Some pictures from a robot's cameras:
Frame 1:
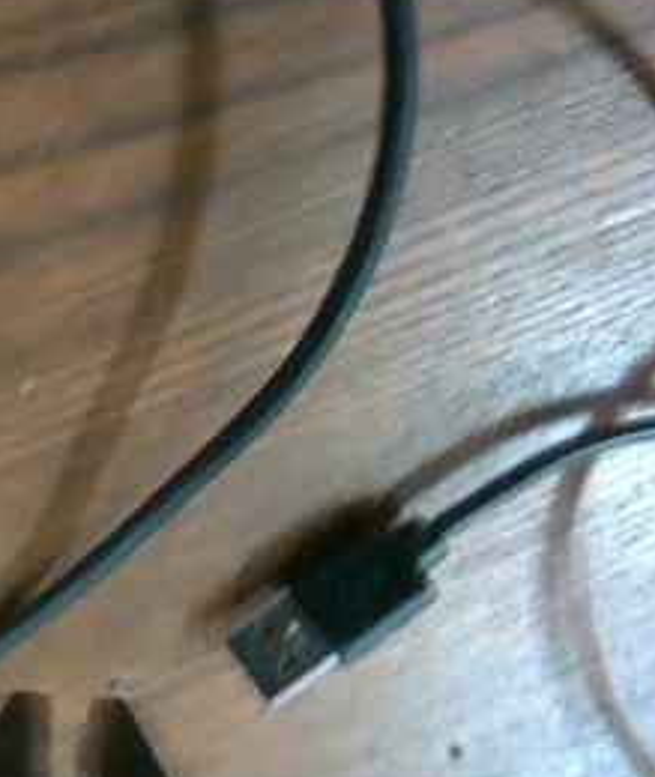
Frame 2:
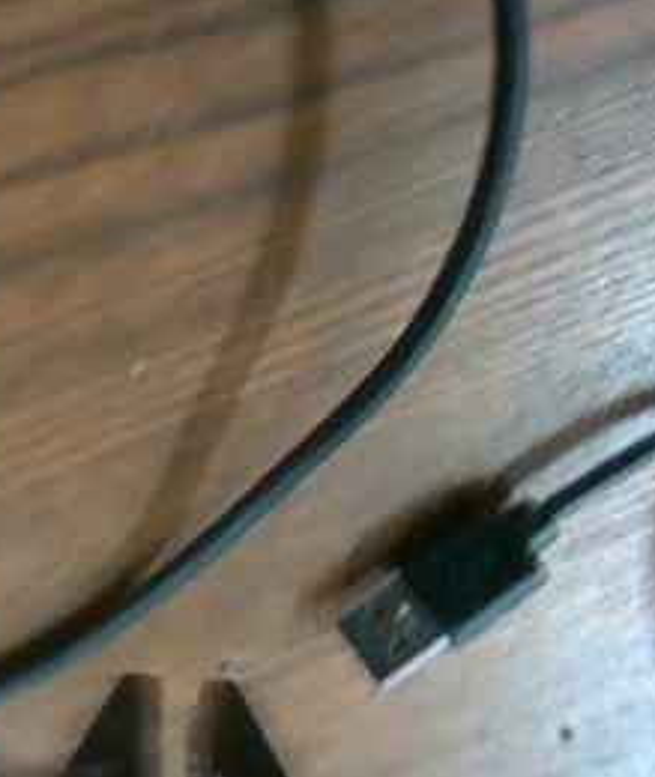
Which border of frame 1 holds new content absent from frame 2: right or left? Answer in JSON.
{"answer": "right"}

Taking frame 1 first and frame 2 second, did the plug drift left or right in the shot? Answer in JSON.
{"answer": "right"}

